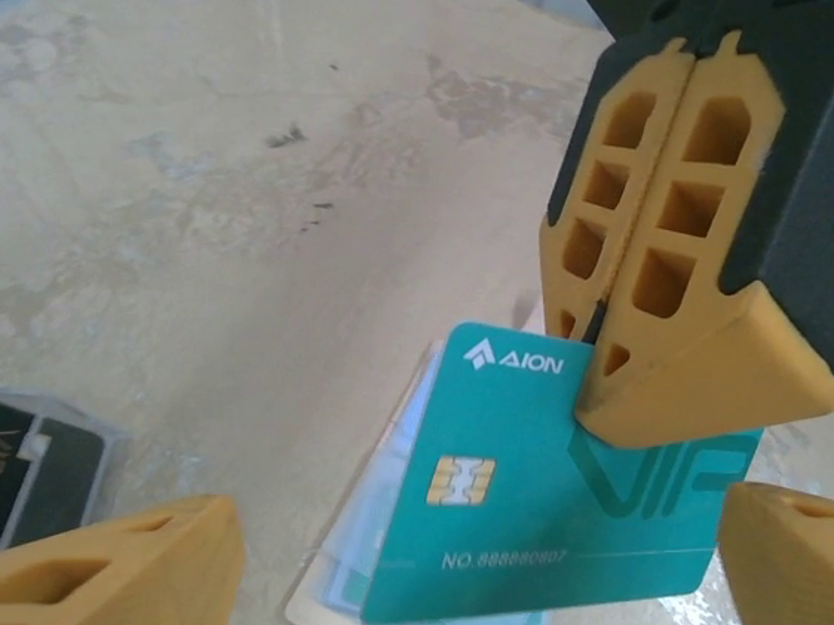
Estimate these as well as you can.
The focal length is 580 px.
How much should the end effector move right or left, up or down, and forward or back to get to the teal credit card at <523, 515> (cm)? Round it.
1 cm right, then 1 cm down, then 1 cm forward
